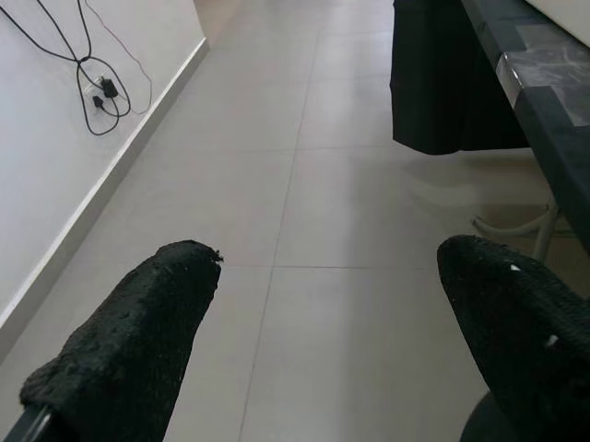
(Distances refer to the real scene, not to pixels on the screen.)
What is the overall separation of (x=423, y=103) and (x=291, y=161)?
57.1 centimetres

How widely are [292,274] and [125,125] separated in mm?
950

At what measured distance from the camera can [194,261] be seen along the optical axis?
0.090m

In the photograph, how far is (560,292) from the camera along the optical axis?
68 mm

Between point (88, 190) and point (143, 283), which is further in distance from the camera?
point (88, 190)

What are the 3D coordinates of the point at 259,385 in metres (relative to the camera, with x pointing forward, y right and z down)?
(0.851, -0.084, 0.376)

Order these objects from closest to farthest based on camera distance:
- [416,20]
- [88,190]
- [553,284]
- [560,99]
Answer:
1. [553,284]
2. [560,99]
3. [416,20]
4. [88,190]

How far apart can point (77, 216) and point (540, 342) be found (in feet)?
4.597

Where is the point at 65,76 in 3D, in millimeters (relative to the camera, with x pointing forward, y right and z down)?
(1175, -725, -452)

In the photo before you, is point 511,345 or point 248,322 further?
point 248,322

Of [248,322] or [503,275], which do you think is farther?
[248,322]

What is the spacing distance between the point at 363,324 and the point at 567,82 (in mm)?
722

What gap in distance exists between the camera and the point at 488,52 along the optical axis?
389 mm

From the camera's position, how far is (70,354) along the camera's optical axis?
6.0 cm

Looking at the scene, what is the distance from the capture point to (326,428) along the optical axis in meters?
0.781

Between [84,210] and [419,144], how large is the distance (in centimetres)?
108.9

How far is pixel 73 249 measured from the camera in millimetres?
1212

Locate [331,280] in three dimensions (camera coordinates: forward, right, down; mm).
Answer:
(1006, 94, 161)

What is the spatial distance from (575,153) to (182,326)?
27.5 cm

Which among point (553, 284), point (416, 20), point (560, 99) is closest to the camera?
point (553, 284)

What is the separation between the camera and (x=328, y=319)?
93.3cm

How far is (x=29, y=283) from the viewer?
42.04 inches

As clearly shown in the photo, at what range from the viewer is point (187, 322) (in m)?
0.083
